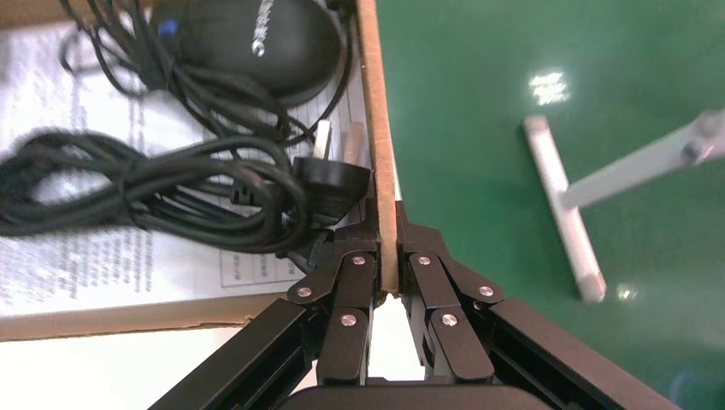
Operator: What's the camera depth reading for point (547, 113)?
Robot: 34.6 cm
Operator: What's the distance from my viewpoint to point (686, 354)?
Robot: 31.0 cm
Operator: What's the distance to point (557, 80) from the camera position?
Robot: 35.2 cm
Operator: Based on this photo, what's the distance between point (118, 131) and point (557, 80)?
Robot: 36.1 cm
